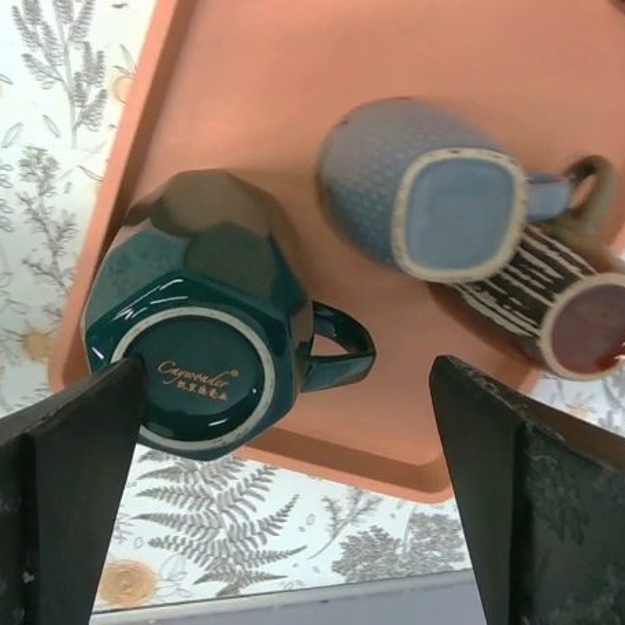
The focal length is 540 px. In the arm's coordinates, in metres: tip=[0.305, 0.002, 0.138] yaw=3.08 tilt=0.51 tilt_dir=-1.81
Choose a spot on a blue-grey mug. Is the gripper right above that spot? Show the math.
Blue-grey mug: at (418, 187)
Where the gripper would land: (282, 371)
Gap right in the image ≈ 0.044 m
Gap up in the image ≈ 0.045 m
Image right, in the arm's axes = (cos(yaw), sin(yaw)) = (cos(3.08), sin(3.08)) = (-0.998, 0.062)
Image up, in the arm's axes = (-sin(yaw), cos(yaw)) = (-0.062, -0.998)
Move = gap right × image right + gap up × image up = 0.044 × (-0.998, 0.062) + 0.045 × (-0.062, -0.998) = (-0.047, -0.042) m
Goal = tip + move = (0.305, 0.002) + (-0.047, -0.042) = (0.258, -0.040) m
Length of the move = √((-0.047)² + (-0.042)²) = 0.063 m
Lined up (within 0.02 m)? 0.063 ≥ 0.02, so no
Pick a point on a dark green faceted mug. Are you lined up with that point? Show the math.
Dark green faceted mug: at (199, 295)
Where the gripper would land: (282, 371)
Gap right in the image ≈ -0.021 m
Gap up in the image ≈ 0.023 m
Image right, in the arm's axes = (cos(yaw), sin(yaw)) = (cos(3.08), sin(3.08)) = (-0.998, 0.062)
Image up, in the arm's axes = (-sin(yaw), cos(yaw)) = (-0.062, -0.998)
Move = gap right × image right + gap up × image up = -0.021 × (-0.998, 0.062) + 0.023 × (-0.062, -0.998) = (0.020, -0.024) m
Goal = tip + move = (0.305, 0.002) + (0.020, -0.024) = (0.325, -0.022) m
Length of the move = √(0.020² + (-0.024)²) = 0.031 m
Lined up (within 0.02 m)? 0.031 ≥ 0.02, so no
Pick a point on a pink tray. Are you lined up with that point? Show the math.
Pink tray: at (258, 55)
Where the gripper would land: (282, 371)
Gap right in the image ≈ 0.002 m
Gap up in the image ≈ 0.087 m
Image right, in the arm's axes = (cos(yaw), sin(yaw)) = (cos(3.08), sin(3.08)) = (-0.998, 0.062)
Image up, in the arm's axes = (-sin(yaw), cos(yaw)) = (-0.062, -0.998)
Move = gap right × image right + gap up × image up = 0.002 × (-0.998, 0.062) + 0.087 × (-0.062, -0.998) = (-0.007, -0.087) m
Goal = tip + move = (0.305, 0.002) + (-0.007, -0.087) = (0.298, -0.085) m
Length of the move = √((-0.007)² + (-0.087)²) = 0.087 m
Lined up (within 0.02 m)? 0.087 ≥ 0.02, so no
